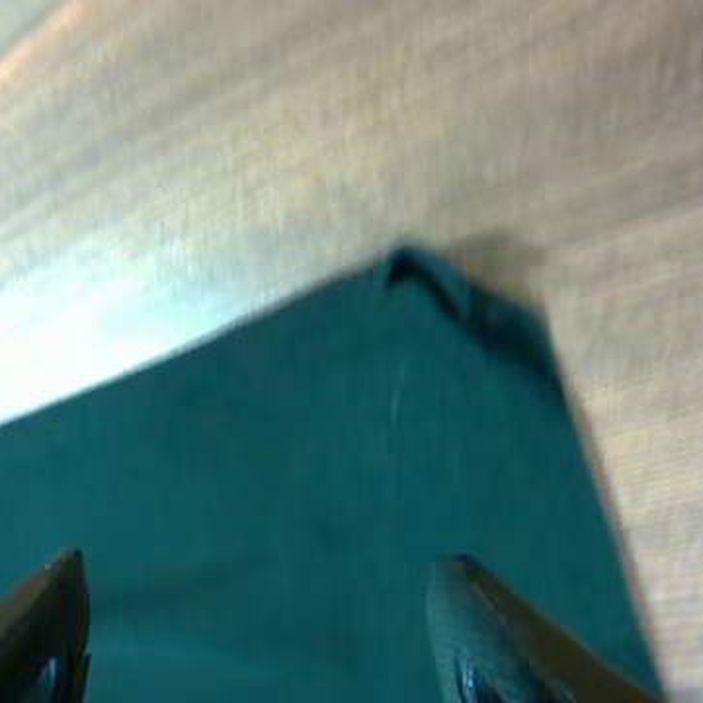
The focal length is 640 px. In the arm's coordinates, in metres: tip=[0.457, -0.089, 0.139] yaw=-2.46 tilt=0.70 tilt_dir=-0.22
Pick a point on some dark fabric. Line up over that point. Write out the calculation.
Dark fabric: pixel (346, 446)
Where the gripper would land: (467, 485)
Offset right in the picture ≈ -0.047 m
Offset up in the picture ≈ 0.012 m
Picture right, in the arm's axes = (cos(yaw), sin(yaw)) = (cos(-2.46), sin(-2.46)) = (-0.777, -0.630)
Picture up, in the arm's axes = (-sin(yaw), cos(yaw)) = (0.630, -0.777)
Move = offset right * picture right + offset up * picture up = -0.047 * (-0.777, -0.630) + 0.012 * (0.630, -0.777) = (0.044, 0.020) m
New position = tip + move = (0.457, -0.089) + (0.044, 0.020) = (0.501, -0.069) m
Length of the move = sqrt(0.044^2 + 0.020^2) = 0.048 m
Already lined up (within 0.02 m)? 0.048 >= 0.02, so no
